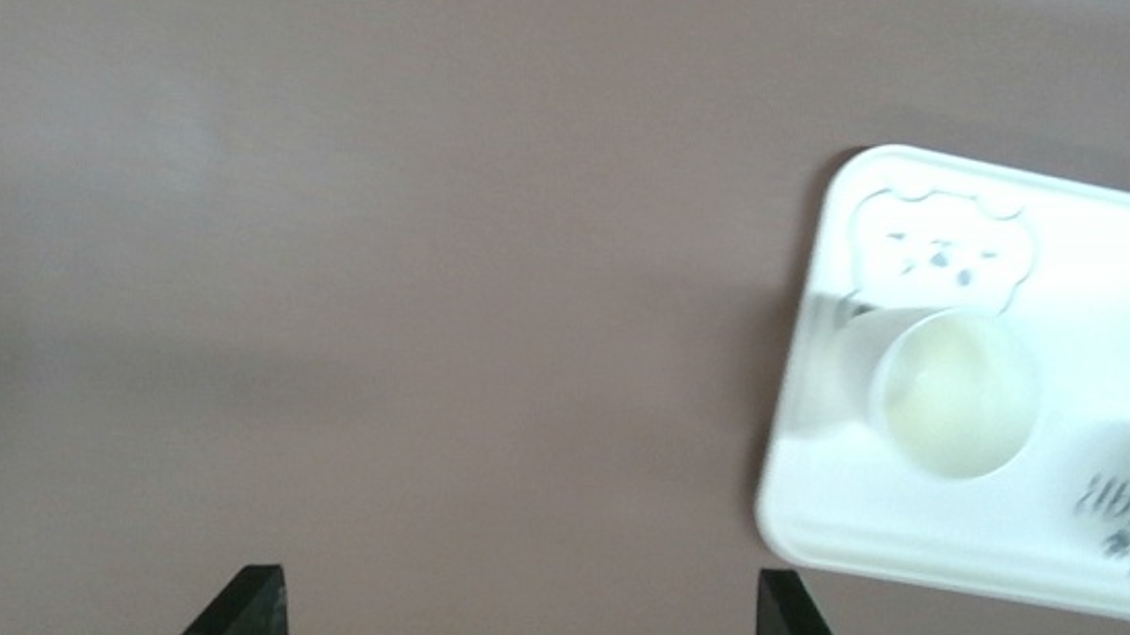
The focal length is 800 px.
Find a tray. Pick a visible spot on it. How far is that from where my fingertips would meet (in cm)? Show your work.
Where the fingertips would meet: pixel (521, 612), depth ≈ 16.4 cm
Tray: pixel (1122, 248), depth ≈ 41.6 cm
Ahead = object depth - fingertip depth = 41.6 - 16.4 = 25.2 cm
Right of the fingertips ≈ 30.0 cm
Down from the fingertips ≈ -9.5 cm
Distance = √(ahead² + right² + down²) = √(25.2² + 30.0² + (-9.5)²) = 40.3 cm
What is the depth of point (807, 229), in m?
0.409
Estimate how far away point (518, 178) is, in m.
0.399
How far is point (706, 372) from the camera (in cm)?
41.4
